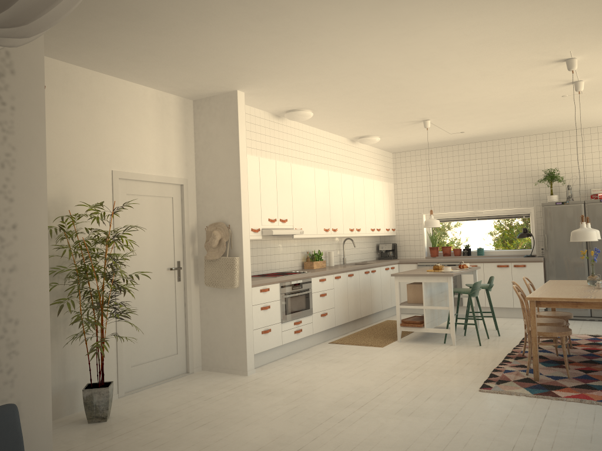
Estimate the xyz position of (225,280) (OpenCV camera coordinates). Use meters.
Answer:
(-0.77, 0.60, 5.29)

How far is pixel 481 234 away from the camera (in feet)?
29.6

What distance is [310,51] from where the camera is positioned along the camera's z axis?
14.2 ft

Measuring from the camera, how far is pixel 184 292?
542cm

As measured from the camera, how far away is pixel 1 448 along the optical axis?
5.95 ft

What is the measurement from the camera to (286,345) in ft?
19.8

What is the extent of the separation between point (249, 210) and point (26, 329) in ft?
12.4

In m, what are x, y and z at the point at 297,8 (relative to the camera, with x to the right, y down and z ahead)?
(-0.02, -1.44, 3.52)

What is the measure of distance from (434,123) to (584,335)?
3354mm

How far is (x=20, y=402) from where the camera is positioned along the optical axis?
83.7 inches

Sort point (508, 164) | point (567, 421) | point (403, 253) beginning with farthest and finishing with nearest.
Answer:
point (403, 253)
point (508, 164)
point (567, 421)

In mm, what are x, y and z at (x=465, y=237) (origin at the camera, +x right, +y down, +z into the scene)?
(2890, 279, 9168)

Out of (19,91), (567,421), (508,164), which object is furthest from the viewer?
(508,164)

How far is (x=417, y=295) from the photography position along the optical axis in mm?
6631

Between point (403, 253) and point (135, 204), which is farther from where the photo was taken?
point (403, 253)

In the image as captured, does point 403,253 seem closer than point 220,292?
No

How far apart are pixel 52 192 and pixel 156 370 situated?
198 centimetres

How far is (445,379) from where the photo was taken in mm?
4798

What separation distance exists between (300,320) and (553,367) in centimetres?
273

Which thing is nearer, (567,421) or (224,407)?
(567,421)

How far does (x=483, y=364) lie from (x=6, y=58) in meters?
4.89

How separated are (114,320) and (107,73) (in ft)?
7.24

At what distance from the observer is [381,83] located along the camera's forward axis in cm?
531
